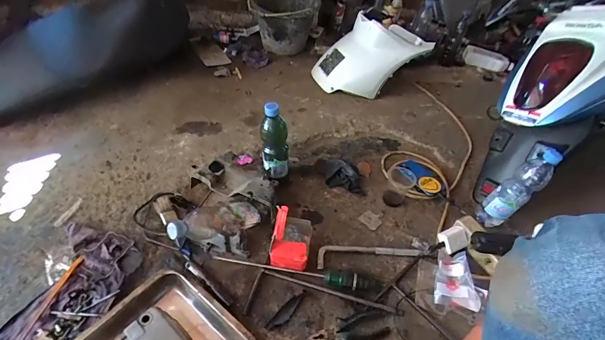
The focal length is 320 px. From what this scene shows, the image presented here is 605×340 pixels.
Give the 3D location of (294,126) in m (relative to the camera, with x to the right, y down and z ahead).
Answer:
(-0.024, -0.136, 1.022)

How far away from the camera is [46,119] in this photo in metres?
1.027

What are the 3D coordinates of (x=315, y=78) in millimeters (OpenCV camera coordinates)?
(52, -357, 1270)

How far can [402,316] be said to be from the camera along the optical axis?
25.48 inches

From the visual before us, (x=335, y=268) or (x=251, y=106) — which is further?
(x=251, y=106)

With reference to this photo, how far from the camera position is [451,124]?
3.728 ft

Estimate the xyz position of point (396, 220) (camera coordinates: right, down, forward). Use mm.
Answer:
(240, 128, 826)

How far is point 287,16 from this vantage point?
1184 millimetres

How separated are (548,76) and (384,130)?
1.456ft

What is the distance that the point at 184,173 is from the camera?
0.862 meters

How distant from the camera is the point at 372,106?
3.711 feet

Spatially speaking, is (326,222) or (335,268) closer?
(335,268)

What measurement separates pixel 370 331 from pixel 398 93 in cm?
89.0

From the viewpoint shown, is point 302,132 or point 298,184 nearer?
point 298,184

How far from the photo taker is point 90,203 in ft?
2.592

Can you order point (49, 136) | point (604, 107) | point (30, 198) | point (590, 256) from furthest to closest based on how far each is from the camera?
point (49, 136) → point (30, 198) → point (604, 107) → point (590, 256)

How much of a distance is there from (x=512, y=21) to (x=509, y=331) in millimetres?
1931

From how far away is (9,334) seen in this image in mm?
593

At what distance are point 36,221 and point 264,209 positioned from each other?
21.12 inches

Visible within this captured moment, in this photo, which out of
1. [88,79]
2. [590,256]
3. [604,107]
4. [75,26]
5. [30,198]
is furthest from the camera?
[75,26]

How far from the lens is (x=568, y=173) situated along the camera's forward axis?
31.18 inches

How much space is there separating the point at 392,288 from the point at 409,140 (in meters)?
0.524

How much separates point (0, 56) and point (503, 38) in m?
2.124
